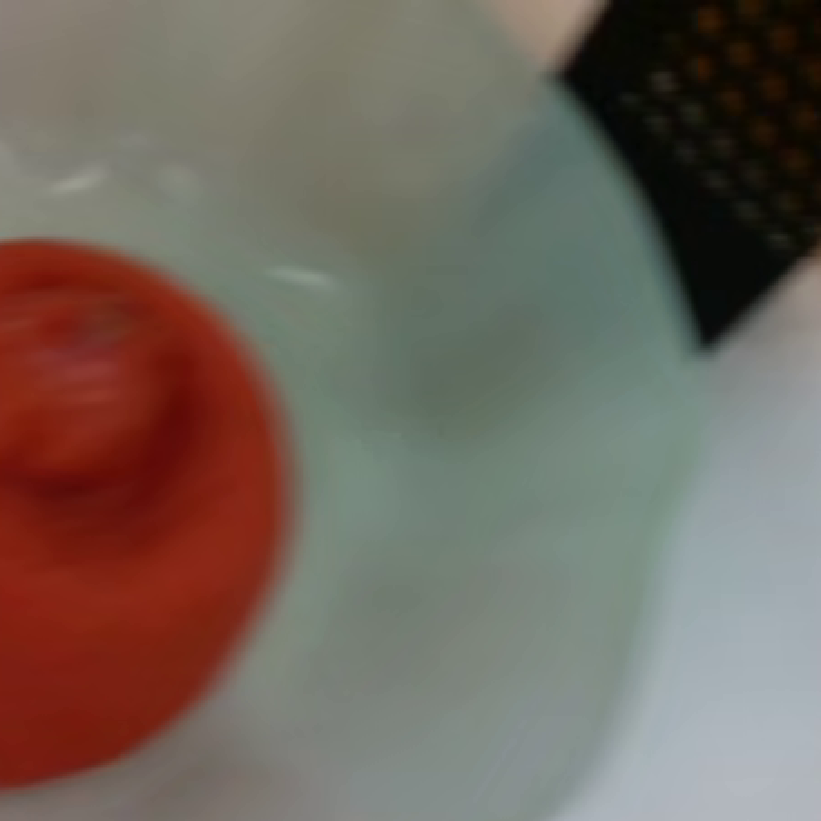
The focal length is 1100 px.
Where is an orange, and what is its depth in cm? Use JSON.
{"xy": [58, 519], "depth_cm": 16.4}
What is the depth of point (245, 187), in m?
0.266
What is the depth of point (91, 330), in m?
0.169
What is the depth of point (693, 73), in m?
0.227
